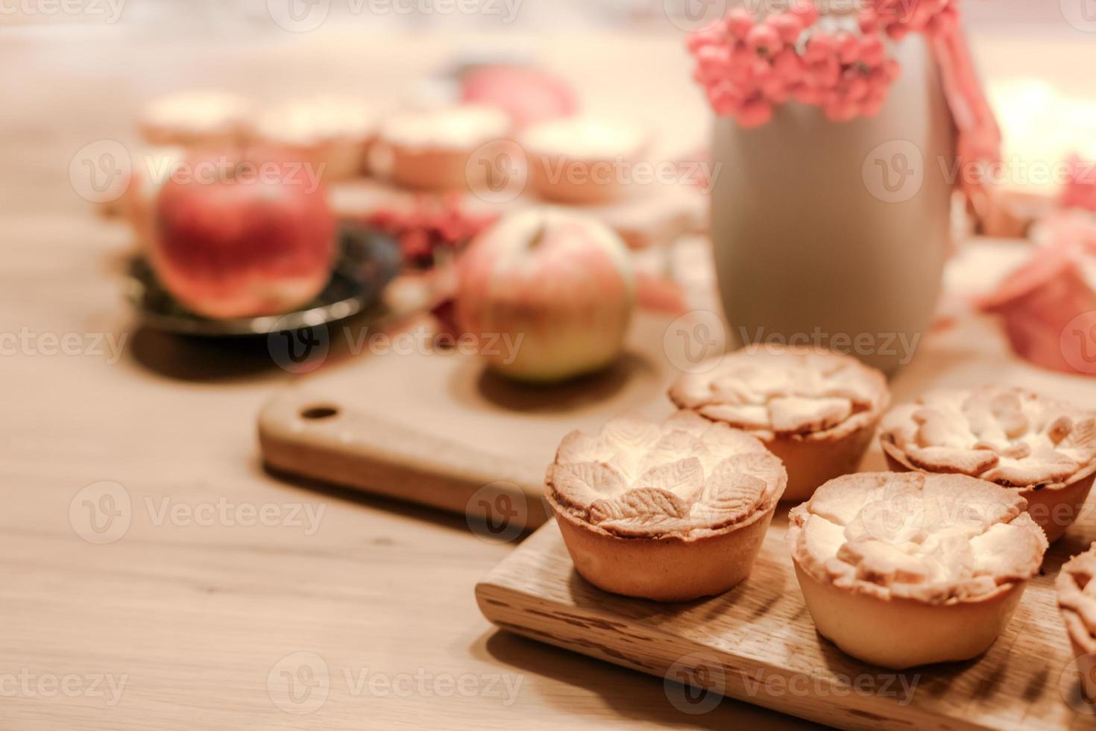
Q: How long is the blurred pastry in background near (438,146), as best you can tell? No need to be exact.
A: 0.08 m
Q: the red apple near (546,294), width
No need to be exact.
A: 0.07 m
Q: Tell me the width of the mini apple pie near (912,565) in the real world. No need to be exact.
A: 0.07 m
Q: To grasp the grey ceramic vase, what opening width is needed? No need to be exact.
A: 0.10 m
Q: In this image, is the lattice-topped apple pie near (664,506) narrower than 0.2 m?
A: yes
